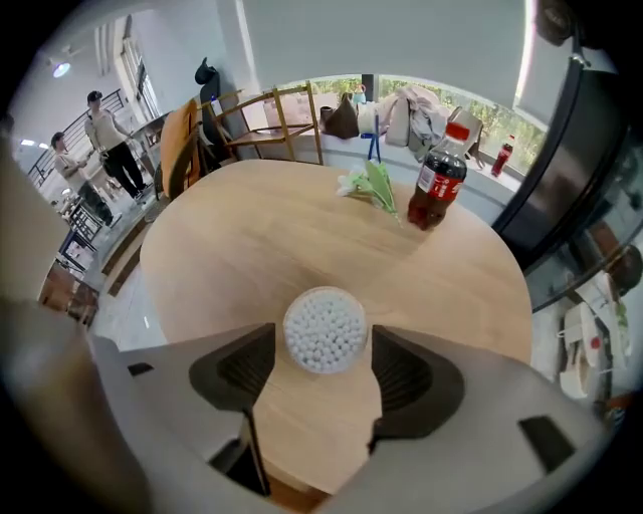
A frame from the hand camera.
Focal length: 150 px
Question: How far back from the lens is the cola bottle at column 438, row 181?
Answer: Around 0.151 m.

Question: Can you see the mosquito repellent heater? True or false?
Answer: False.

